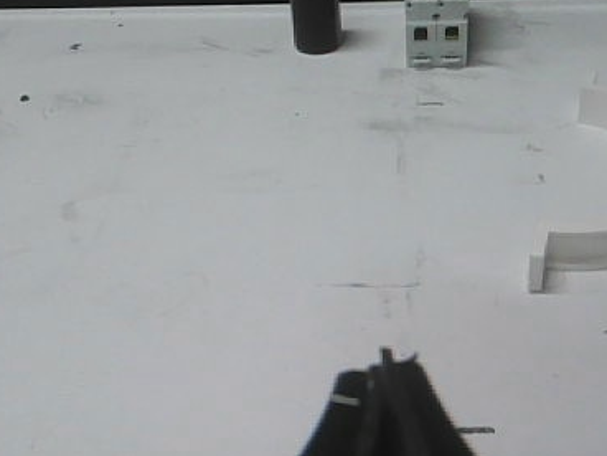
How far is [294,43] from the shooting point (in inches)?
19.77

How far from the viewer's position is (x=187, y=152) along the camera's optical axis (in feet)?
1.393

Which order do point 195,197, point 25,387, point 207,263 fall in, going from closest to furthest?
1. point 25,387
2. point 207,263
3. point 195,197

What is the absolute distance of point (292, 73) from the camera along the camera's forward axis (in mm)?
478

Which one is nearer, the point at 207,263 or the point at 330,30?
the point at 207,263

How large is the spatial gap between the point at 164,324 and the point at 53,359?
42mm

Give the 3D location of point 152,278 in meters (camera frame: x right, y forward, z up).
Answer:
(-0.064, 0.353, -0.021)

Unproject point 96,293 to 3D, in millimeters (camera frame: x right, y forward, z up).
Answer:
(-86, 349, -27)

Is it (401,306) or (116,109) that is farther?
(116,109)

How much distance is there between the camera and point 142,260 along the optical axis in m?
0.363

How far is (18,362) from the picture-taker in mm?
323

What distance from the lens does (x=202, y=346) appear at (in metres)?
0.319

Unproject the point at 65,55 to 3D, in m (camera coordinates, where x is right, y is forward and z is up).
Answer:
(-0.148, 0.523, 0.108)

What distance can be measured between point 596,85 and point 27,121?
0.307 metres

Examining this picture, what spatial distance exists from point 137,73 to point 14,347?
0.217 meters

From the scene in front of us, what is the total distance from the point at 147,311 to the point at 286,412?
0.263 ft

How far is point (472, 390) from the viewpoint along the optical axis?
28.7cm

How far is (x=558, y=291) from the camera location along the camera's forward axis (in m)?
0.320

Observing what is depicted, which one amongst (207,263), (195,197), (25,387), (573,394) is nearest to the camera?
(573,394)

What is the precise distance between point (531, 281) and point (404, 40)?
22.7 cm

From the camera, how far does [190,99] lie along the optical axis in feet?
1.528

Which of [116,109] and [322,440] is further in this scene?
[116,109]
